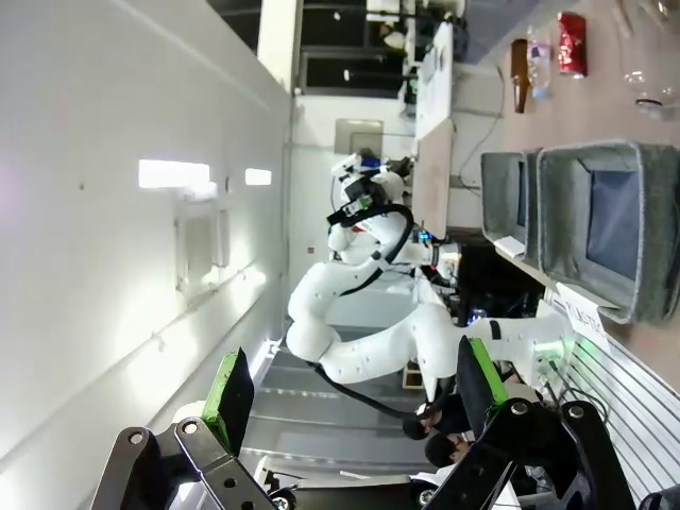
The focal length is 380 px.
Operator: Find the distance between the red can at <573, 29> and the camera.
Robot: About 530 millimetres from the camera.
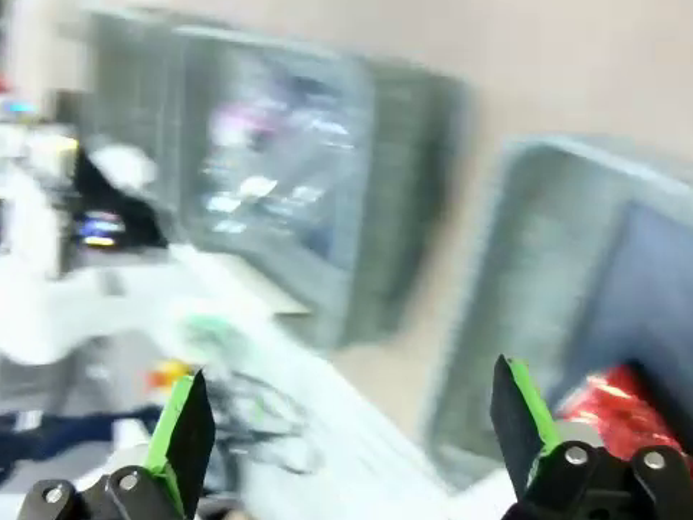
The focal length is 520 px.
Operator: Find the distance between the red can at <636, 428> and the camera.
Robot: About 243 millimetres from the camera.
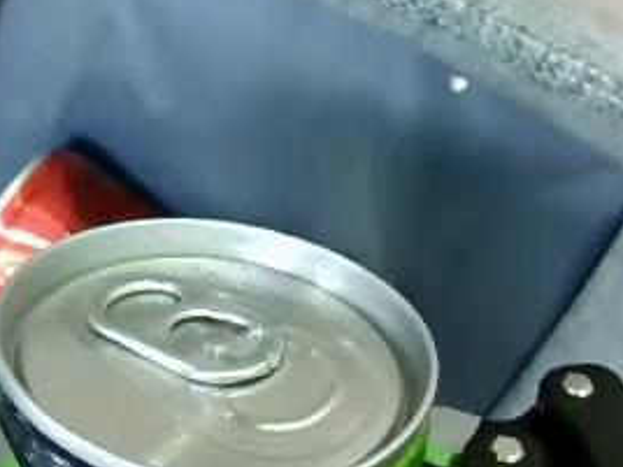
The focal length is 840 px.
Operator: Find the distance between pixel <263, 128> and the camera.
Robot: About 254 millimetres from the camera.
